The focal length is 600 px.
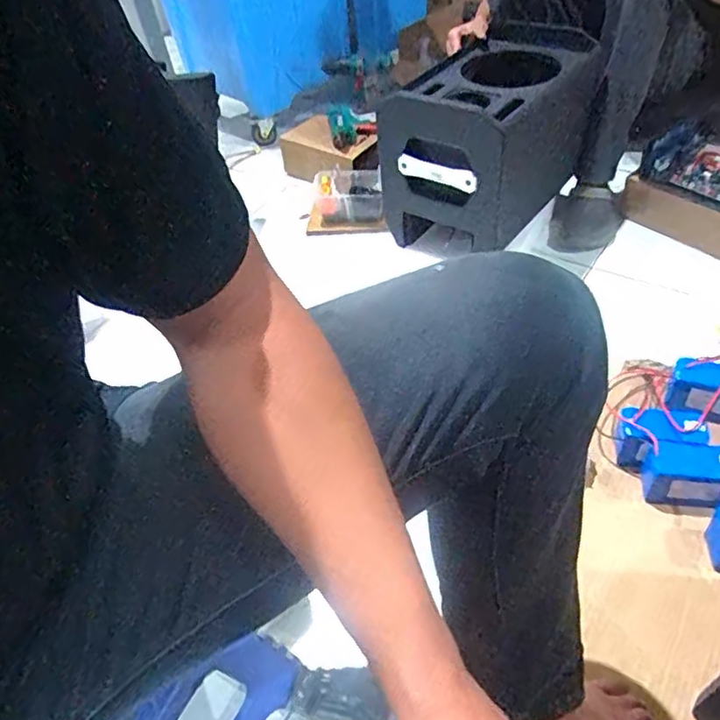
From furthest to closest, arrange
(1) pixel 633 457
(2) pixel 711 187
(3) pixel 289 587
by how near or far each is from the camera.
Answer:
1. (2) pixel 711 187
2. (1) pixel 633 457
3. (3) pixel 289 587

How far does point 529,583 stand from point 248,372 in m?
0.294

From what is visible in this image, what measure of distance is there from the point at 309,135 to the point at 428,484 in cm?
134.0

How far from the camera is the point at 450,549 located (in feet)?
1.392

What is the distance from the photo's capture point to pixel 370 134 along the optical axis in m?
1.477

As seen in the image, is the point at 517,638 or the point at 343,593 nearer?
the point at 343,593

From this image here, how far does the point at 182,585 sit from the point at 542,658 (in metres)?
0.314

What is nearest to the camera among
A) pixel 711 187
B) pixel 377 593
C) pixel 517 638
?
pixel 377 593

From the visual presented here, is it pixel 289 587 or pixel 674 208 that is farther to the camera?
pixel 674 208

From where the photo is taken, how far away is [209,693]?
72.2 centimetres

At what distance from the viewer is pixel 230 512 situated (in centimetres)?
39.8

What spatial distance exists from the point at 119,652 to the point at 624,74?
124.0 centimetres

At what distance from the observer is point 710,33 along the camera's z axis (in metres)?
1.215

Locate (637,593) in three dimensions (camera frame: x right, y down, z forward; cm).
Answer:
(35.3, 29.7, 76.3)

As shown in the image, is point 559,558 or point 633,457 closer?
point 559,558

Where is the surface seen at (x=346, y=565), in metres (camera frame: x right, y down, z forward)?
(-0.007, 0.110, 0.321)

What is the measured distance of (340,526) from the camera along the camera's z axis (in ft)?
1.066

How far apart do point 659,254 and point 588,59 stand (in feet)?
1.420

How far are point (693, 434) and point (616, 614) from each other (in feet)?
0.866

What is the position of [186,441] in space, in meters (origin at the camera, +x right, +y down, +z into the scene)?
(-0.114, 0.053, 0.395)

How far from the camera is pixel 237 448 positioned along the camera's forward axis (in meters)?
0.347

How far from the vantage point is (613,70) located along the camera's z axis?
1140mm

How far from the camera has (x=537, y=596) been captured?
1.594ft
